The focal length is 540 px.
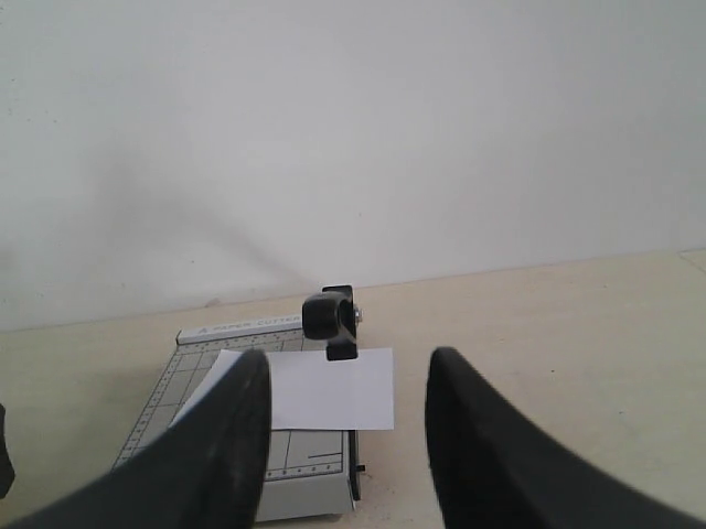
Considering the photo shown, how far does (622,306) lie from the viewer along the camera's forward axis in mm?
589

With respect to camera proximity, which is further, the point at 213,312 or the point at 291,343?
the point at 213,312

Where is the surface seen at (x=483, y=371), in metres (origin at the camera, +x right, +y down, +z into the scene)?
(0.125, 0.124, 0.514)

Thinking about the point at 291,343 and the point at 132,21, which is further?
the point at 132,21

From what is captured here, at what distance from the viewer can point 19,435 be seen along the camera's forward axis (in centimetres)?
52.1

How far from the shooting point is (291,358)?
20.20 inches

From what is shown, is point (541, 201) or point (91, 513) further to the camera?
point (541, 201)

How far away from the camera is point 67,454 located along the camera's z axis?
1.590 ft

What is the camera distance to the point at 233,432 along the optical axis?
8.5 cm

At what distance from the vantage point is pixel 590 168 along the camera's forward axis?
25.41 inches

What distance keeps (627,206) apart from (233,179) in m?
0.48

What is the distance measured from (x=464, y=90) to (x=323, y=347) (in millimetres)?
322

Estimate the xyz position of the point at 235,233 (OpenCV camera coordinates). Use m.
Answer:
(-0.145, -0.009, 0.681)

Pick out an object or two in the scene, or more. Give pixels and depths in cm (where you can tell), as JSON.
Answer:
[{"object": "paper", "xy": [325, 391], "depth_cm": 45.7}, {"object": "blade handle", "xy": [330, 319]}]

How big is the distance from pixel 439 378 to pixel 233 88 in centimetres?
55.9

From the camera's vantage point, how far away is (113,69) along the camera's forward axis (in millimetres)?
599

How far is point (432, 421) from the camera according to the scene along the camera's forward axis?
0.11 m

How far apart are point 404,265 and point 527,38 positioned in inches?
11.76
